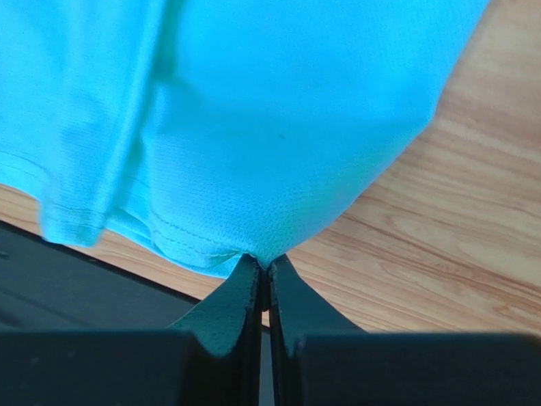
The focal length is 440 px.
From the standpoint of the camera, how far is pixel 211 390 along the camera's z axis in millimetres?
46

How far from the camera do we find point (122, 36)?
16.5 cm

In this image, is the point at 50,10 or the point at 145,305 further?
the point at 145,305

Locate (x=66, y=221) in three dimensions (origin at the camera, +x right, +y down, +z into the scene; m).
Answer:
(-0.091, 0.008, 0.195)

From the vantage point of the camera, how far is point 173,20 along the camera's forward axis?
0.531 ft

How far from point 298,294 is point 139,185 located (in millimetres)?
111

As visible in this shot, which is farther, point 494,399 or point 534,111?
point 534,111

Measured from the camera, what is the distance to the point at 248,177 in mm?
152

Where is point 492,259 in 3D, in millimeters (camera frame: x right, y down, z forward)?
(89, 23, 176)

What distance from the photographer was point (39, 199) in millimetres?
204

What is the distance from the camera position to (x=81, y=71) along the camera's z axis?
0.173 meters

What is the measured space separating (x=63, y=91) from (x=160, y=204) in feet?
0.221

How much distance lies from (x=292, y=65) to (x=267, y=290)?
0.090 meters

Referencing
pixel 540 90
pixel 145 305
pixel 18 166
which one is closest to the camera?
pixel 540 90

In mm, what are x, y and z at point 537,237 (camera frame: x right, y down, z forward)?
(103, 13, 169)

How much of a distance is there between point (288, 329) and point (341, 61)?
10.9cm

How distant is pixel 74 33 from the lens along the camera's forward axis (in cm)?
16.9

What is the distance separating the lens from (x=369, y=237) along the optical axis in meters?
0.184

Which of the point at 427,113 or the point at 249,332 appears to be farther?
the point at 427,113

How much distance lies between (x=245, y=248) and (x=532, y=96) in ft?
0.365

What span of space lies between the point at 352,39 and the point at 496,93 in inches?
2.13

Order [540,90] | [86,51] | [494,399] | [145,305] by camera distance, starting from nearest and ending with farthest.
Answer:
1. [494,399]
2. [540,90]
3. [86,51]
4. [145,305]

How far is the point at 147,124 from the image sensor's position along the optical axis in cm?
17.5
